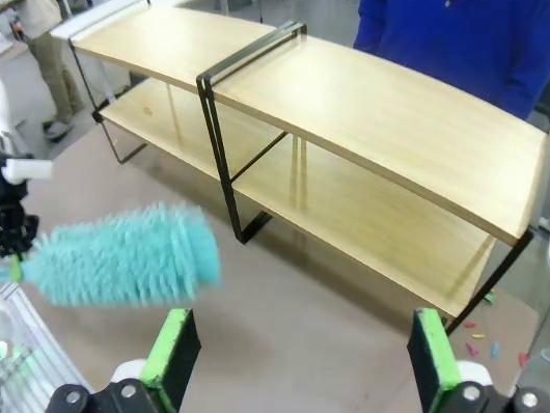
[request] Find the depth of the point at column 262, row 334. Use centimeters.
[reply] I'd say 60.4cm.
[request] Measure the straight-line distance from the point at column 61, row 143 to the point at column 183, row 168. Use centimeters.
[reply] 171.7cm or so.
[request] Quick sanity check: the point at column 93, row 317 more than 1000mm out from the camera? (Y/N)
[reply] N
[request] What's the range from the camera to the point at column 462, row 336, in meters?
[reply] Looks like 0.566m.
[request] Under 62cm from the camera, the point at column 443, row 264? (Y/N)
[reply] Y
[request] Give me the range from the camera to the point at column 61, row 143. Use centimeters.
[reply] The camera is 210.6cm from the point at column 61, row 143.
